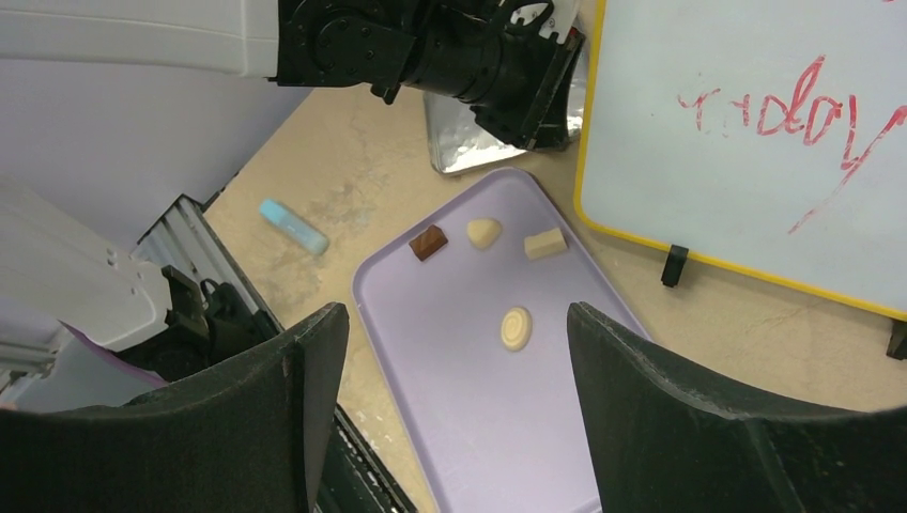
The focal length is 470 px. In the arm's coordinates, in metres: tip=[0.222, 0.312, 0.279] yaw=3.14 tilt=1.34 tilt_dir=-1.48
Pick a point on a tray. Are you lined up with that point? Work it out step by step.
Tray: at (486, 400)
Where the gripper would land if lowered vertically: (587, 408)
Error right in the picture ≈ -0.085 m
Error up in the picture ≈ 0.012 m
Picture right, in the arm's axes = (cos(yaw), sin(yaw)) = (cos(3.14), sin(3.14)) = (-1.000, 0.002)
Picture up, in the arm's axes = (-sin(yaw), cos(yaw)) = (-0.002, -1.000)
Move = error right * picture right + error up * picture up = -0.085 * (-1.000, 0.002) + 0.012 * (-0.002, -1.000) = (0.085, -0.012) m
Goal = tip + move = (0.222, 0.312) + (0.085, -0.012) = (0.307, 0.300) m
Length of the move = sqrt(0.085^2 + (-0.012)^2) = 0.086 m
Lined up (within 0.02 m)? 0.086 >= 0.02, so no
